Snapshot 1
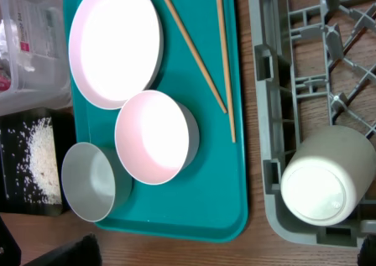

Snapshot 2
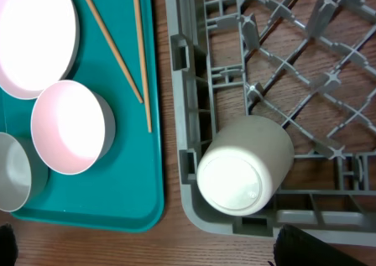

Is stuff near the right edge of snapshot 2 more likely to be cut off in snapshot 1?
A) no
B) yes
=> B)
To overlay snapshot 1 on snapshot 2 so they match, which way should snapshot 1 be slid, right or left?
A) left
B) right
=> A)
